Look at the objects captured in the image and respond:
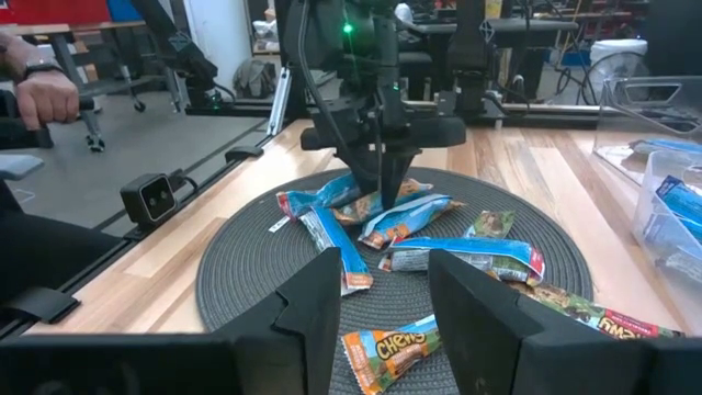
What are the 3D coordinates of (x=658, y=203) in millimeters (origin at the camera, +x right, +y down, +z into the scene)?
(289, 5, 335)

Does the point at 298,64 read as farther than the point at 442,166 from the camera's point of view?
No

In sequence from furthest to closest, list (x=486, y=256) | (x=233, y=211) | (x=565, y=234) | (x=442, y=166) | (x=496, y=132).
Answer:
(x=496, y=132) > (x=442, y=166) > (x=233, y=211) > (x=565, y=234) > (x=486, y=256)

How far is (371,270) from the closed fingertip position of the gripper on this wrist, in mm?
225

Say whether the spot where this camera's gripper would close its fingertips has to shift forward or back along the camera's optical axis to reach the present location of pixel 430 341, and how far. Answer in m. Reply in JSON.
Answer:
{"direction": "forward", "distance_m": 0.133}

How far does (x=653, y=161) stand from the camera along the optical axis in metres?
0.35

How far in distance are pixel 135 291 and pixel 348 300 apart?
0.19m

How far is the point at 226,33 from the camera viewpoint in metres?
4.88

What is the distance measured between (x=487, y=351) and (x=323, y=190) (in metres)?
0.37

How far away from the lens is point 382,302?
290mm

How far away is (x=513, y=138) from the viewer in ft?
2.08

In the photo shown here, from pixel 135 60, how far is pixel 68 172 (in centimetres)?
224.1

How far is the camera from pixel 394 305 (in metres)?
0.29

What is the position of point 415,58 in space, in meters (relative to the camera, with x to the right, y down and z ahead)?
(0.210, -0.479, 1.218)

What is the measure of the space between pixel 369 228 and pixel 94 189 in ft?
9.44

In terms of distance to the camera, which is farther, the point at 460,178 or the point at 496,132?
the point at 496,132

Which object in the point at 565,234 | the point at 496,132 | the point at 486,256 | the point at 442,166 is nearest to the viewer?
the point at 486,256

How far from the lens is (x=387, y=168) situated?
379 millimetres

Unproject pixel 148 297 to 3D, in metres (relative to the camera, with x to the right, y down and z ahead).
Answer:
(-0.182, 0.088, 0.313)

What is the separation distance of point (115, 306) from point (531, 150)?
1.928 feet

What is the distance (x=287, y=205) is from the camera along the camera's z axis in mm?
423

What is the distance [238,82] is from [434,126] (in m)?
5.54

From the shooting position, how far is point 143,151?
3.19 metres

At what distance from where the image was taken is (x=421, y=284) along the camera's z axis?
1.014 feet

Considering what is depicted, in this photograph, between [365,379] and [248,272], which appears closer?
[365,379]

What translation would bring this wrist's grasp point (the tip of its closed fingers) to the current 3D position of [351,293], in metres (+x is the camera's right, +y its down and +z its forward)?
(-0.013, 0.062, 0.192)

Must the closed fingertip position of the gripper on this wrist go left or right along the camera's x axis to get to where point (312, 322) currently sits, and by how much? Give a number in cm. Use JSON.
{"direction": "left", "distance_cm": 1.8}
